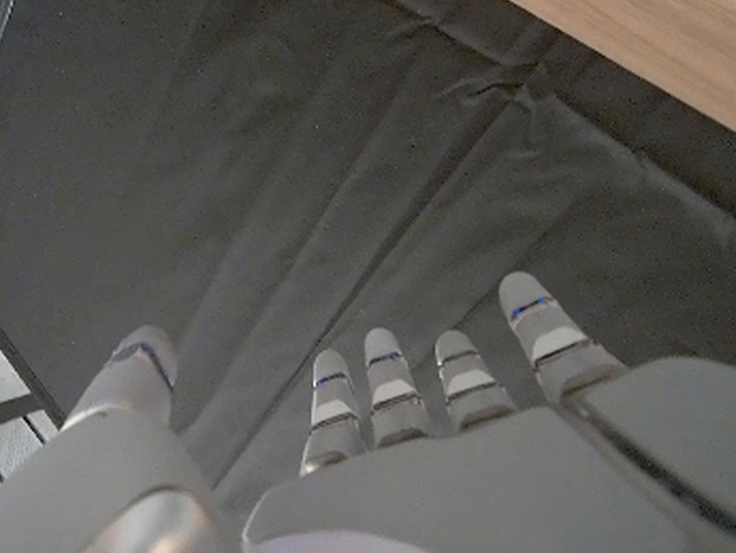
In this image, the depth of the table at 734,43 is roughly 38.3cm.
From the lens, the dark curtain at 306,161 is about 59.2cm away.
The depth at the spot at 208,210 is 63.2cm.
The distance from the camera to the spot at 7,182 is 75.2cm.
Between the spot at 434,22 and the spot at 734,90, the one that comes first in depth is the spot at 734,90.
